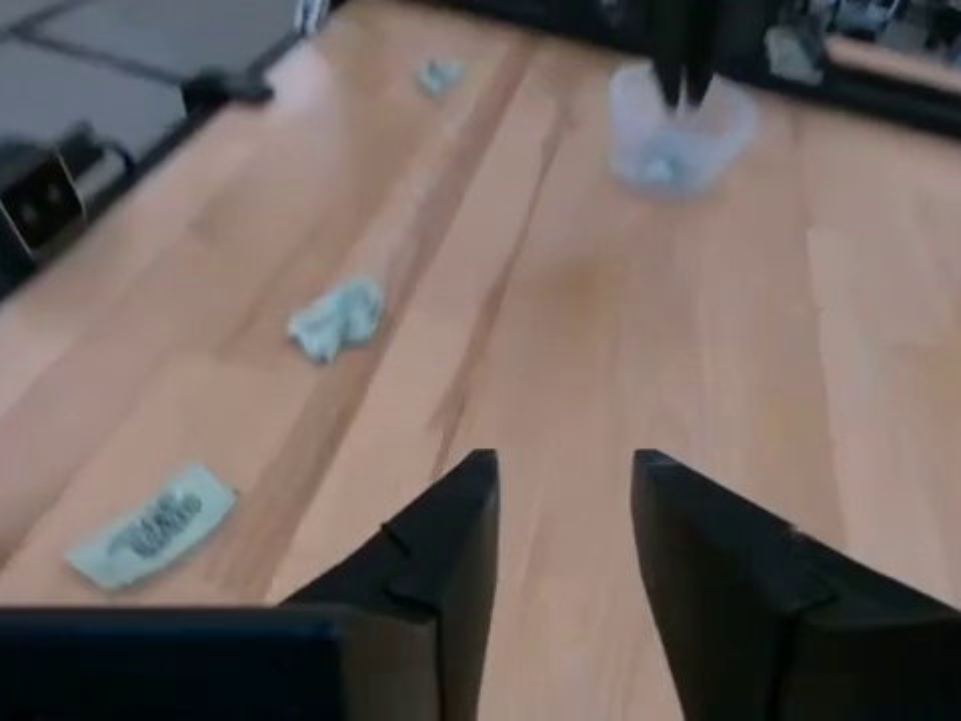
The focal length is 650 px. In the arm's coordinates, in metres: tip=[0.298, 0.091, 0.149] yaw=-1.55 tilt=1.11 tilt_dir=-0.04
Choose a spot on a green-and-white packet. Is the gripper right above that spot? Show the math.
Green-and-white packet: pixel (151, 537)
Where the gripper would land: below the picture
Error right in the picture ≈ -0.129 m
Error up in the picture ≈ 0.058 m
Picture right, in the arm's axes = (cos(yaw), sin(yaw)) = (cos(-1.55), sin(-1.55)) = (0.021, -1.000)
Picture up, in the arm's axes = (-sin(yaw), cos(yaw)) = (1.000, 0.021)
Move = error right · picture right + error up · picture up = -0.129 · (0.021, -1.000) + 0.058 · (1.000, 0.021) = (0.055, 0.130) m
Target = tip + move = (0.298, 0.091) + (0.055, 0.130) = (0.353, 0.221) m
Distance to move = √(0.055² + 0.130²) = 0.141 m
Lined up (within 0.02 m)? 0.141 ≥ 0.02, so no
